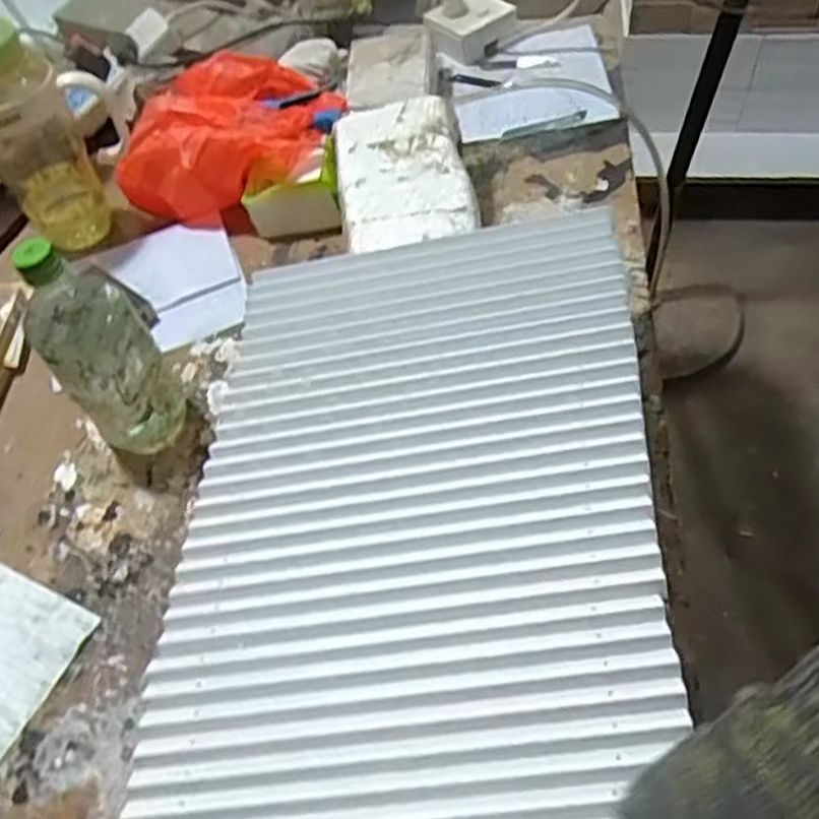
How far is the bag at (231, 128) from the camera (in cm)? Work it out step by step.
Endpoints: (131, 204), (303, 73)
Actual span ≈ 24.4 cm
Span in the image = √((303 - 131)² + (204 - 73)²) = 216 px
Focal length ≈ 780 px
Distance = focal length × actual span / span in the image = 780 × 24.4 / 216 = 88.1 cm
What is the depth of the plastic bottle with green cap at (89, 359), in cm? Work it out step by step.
Endpoints: (20, 241), (174, 443)
Actual span ≈ 20.9 cm
Span in the image = √((174 - 20)² + (443 - 241)²) = 254 px
Distance = focal length × actual span / span in the image = 780 × 20.9 / 254 = 64.2 cm
